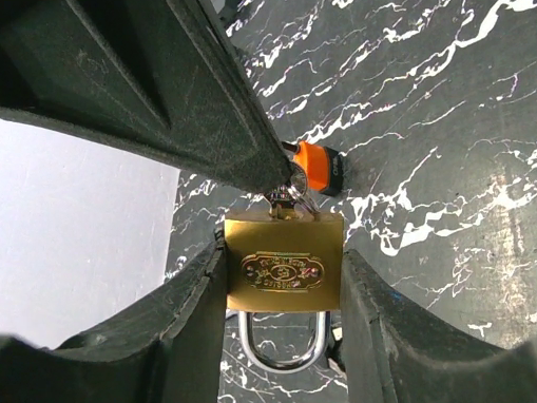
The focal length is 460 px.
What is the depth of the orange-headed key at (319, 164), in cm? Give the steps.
Actual size ≈ 5.5 cm
Edge pixels: (306, 143), (338, 193)
Size in the image = √((338 - 306)² + (193 - 143)²) = 59 px
Depth = focal length · actual size / size in the image = 460 · 5.5 / 59 = 42.9 cm
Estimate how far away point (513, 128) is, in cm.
29.6
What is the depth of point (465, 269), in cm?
30.0
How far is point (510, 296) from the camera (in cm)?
27.1
